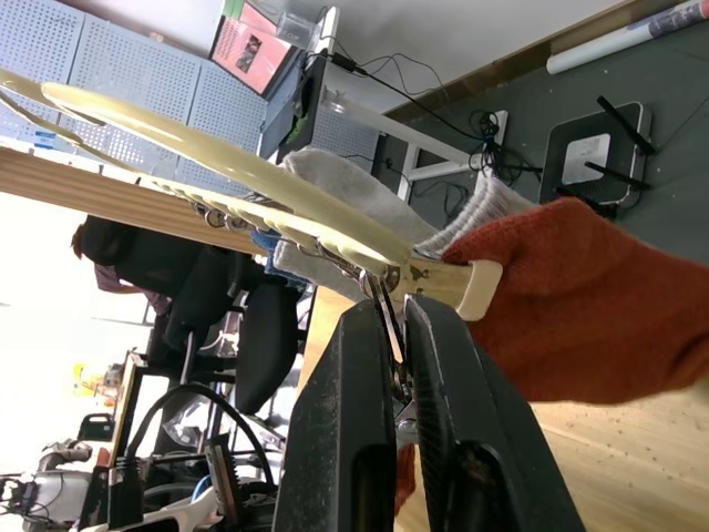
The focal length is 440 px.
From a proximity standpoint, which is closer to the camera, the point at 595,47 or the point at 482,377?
the point at 482,377

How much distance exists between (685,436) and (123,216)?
1.741ft

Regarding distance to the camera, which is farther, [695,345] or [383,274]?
[695,345]

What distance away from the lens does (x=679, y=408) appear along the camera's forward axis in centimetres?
25.3

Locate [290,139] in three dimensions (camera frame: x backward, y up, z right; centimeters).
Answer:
(-115.3, 33.3, -16.9)

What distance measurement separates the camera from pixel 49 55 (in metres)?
1.402

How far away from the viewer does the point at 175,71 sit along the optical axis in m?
1.553

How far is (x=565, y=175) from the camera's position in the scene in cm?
102.1

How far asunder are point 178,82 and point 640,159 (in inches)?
58.06

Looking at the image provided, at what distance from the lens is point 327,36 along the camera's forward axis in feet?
3.523

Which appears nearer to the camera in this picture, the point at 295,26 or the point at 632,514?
the point at 632,514

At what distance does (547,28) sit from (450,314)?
129.2 cm

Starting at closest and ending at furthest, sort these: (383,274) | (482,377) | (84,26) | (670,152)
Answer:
(482,377) → (383,274) → (670,152) → (84,26)

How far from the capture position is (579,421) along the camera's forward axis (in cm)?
30.3

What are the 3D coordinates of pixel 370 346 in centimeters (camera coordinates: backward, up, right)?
(-7.6, -1.5, 0.3)

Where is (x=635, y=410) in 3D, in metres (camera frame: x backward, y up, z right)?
(-0.274, -0.094, 0.181)

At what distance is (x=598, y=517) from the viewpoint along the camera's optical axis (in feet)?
0.922

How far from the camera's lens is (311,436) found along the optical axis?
63mm

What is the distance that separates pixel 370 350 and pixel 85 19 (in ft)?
6.014

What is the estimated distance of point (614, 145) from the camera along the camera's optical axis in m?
0.941

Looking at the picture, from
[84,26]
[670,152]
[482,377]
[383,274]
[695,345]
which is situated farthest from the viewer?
[84,26]

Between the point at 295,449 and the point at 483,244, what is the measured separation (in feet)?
0.260

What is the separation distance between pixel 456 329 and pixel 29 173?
0.511 metres
